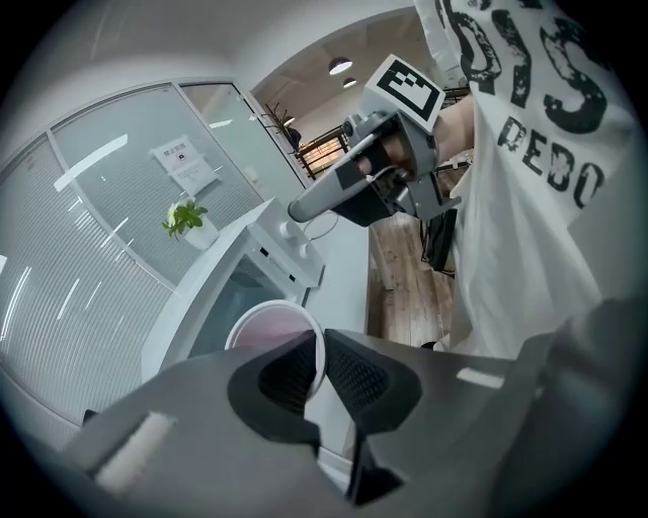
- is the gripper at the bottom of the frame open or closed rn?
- Nearly closed, gripping a cup
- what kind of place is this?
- Indoor office-like room with glass partitions
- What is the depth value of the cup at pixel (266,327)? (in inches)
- About 4.9 inches.
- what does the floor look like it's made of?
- Wood planks
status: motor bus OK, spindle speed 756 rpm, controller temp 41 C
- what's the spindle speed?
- The spindle speed is 756 rpm.
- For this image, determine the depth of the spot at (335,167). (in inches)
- About 4.7 inches.
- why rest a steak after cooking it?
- Resting lets the juices redistribute so less runs out when you cut it.
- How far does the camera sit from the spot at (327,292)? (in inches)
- About 16.0 inches.
